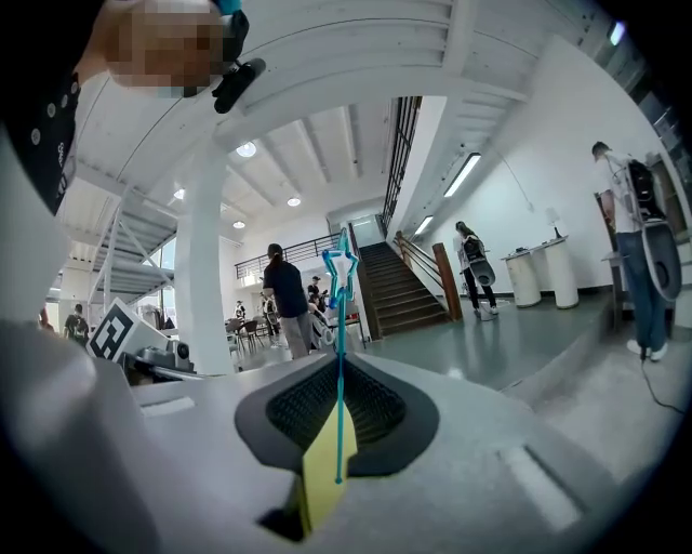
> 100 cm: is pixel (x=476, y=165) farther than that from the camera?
Yes.
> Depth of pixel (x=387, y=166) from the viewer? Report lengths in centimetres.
About 638.4 cm.
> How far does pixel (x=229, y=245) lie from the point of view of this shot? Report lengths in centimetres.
Looks like 729.2 cm.
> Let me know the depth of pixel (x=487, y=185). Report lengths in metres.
I'd say 2.098 m.
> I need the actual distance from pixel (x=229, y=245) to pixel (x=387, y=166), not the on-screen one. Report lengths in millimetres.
Close to 8511 mm.
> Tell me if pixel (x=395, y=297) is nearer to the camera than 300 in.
Yes.
